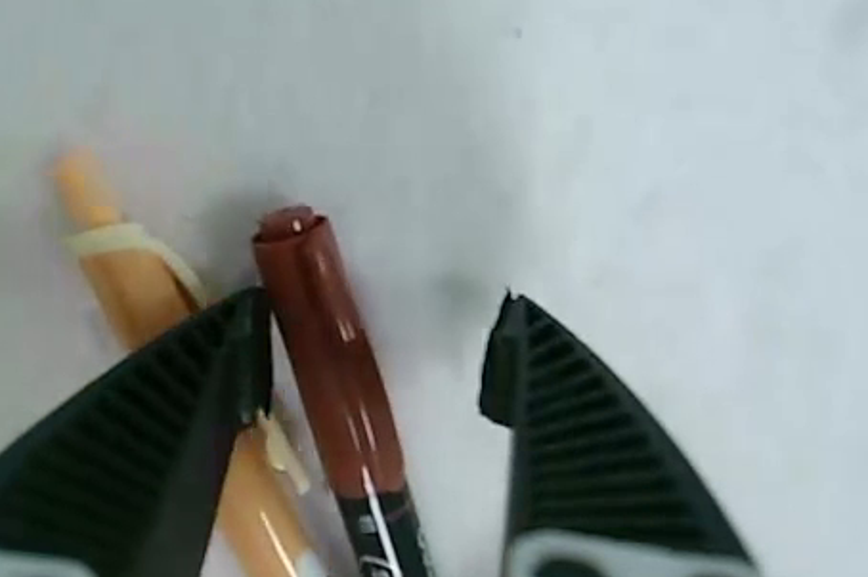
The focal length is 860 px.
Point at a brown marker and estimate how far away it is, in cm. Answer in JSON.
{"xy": [327, 348], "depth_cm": 13.0}
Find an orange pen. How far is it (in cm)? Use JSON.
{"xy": [117, 253], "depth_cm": 13.5}
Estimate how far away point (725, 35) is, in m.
0.142
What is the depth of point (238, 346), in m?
0.121
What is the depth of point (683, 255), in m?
0.149
